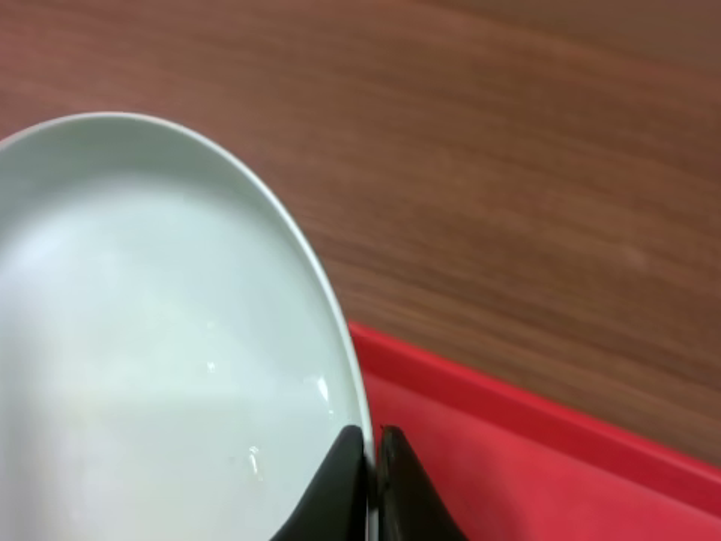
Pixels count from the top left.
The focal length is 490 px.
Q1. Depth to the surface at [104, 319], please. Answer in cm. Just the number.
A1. 14.4

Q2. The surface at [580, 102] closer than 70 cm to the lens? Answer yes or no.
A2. yes

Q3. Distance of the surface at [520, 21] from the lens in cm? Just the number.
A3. 35.5

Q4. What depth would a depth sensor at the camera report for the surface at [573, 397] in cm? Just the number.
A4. 22.3

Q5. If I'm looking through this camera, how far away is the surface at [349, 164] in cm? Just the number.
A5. 29.1

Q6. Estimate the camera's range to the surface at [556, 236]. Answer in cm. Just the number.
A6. 26.6

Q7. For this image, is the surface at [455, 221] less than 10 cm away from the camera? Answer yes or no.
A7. no

